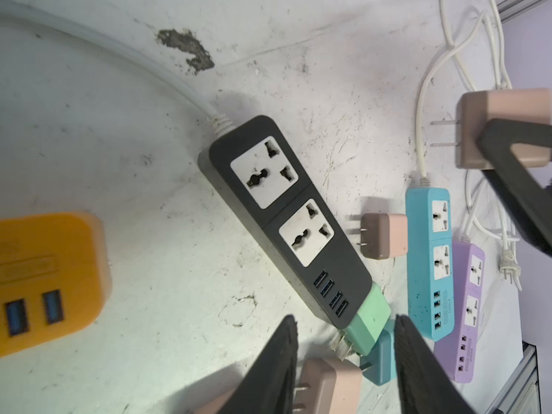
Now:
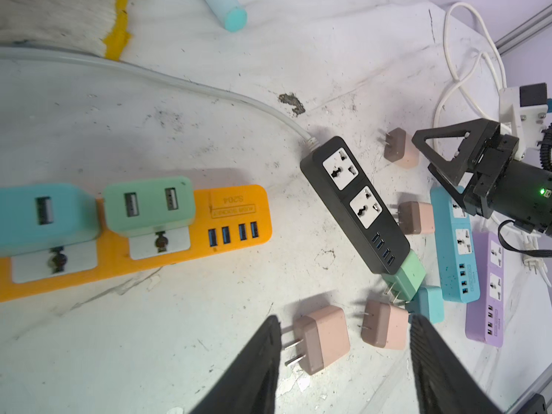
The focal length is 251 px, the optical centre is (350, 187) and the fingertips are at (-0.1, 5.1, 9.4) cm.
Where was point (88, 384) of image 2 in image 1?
out of view
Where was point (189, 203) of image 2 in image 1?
out of view
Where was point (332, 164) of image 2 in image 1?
[250, 164]
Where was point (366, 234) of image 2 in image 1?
[303, 275]
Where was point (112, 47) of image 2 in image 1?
out of view
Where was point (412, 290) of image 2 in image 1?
[370, 341]
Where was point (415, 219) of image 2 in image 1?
[382, 239]
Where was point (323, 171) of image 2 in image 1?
[230, 176]
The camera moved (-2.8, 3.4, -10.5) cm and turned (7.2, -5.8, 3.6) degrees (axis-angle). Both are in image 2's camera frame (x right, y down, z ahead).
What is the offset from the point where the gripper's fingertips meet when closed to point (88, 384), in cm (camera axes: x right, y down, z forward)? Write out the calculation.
In image 1: out of view, so can't triangulate
Estimated depth ~ 16.5 cm
Right of the camera ~ -17.4 cm
Down from the camera ~ 12.2 cm
From the fingertips = (right, down, depth) - fingertips = (-17.4, 12.2, 16.5) - (-0.1, 5.1, 9.4) = (-17.3, 7.1, 7.1) cm
Between the fingers? no
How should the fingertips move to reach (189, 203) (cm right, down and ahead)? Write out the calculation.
In image 1: out of view, so can't triangulate
Estimated depth ~ 15.1 cm
Right of the camera = (x - centre x) * depth / focal length = (189 - 350) * 15.1 / 251 = -9.7 cm
Down from the camera = (y - centre y) * depth / focal length = (203 - 187) * 15.1 / 251 = 1.0 cm
From the fingertips = (right, down, depth) - fingertips = (-9.7, 1.0, 15.1) - (-0.1, 5.1, 9.4) = (-9.6, -4.1, 5.7) cm
Between the fingers? no
